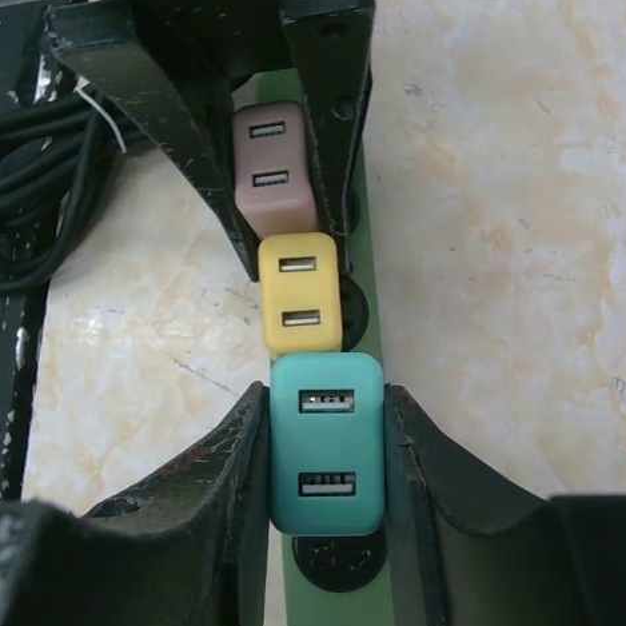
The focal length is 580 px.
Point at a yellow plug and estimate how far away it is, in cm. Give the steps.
Location: (302, 315)
Opposite edges: (262, 296), (338, 290)
Size in pixels = sqrt((338 - 262)^2 + (296 - 290)^2) = 76 px
Real size ≈ 2.5 cm
Distance from the camera = focal length * real size / size in pixels = 580 * 2.5 / 76 = 19.1 cm
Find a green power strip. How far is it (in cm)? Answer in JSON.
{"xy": [353, 609], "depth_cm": 21.7}
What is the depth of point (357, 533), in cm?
12.6
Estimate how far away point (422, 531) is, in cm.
7.8
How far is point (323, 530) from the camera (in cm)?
12.5
